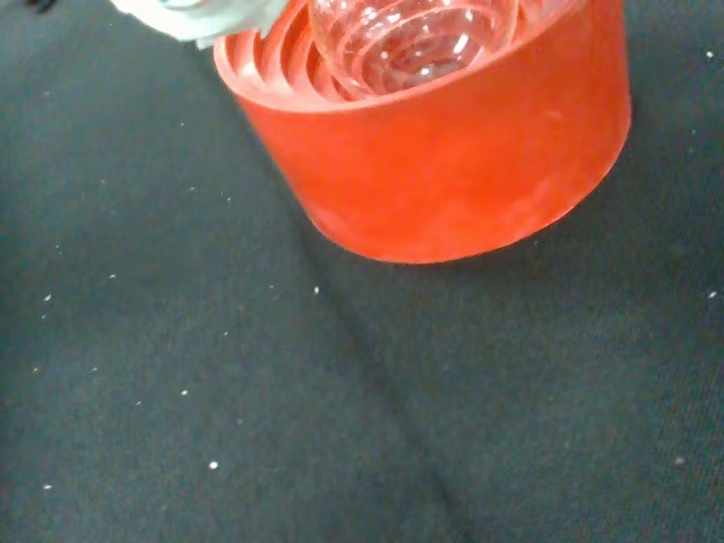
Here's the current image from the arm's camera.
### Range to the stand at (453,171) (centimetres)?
14.4cm

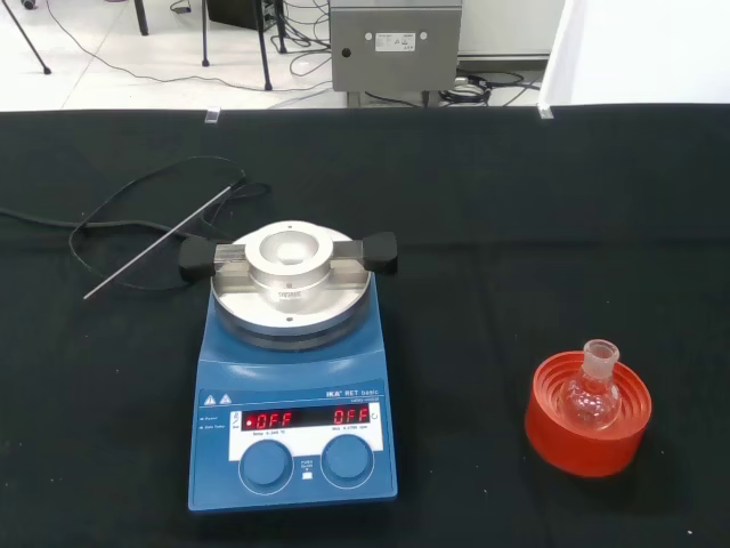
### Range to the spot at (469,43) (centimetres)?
275.8cm

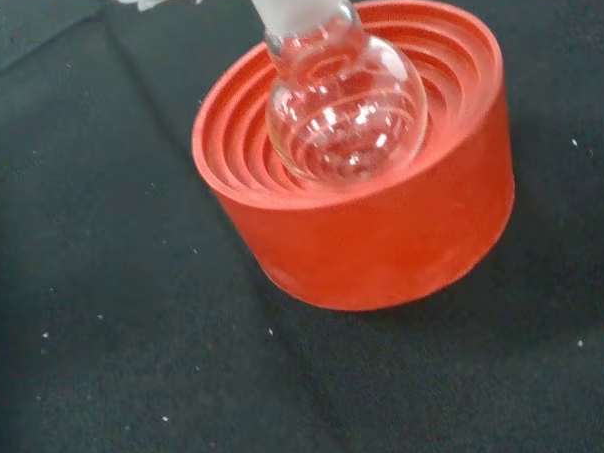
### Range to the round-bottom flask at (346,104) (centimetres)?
17.7cm

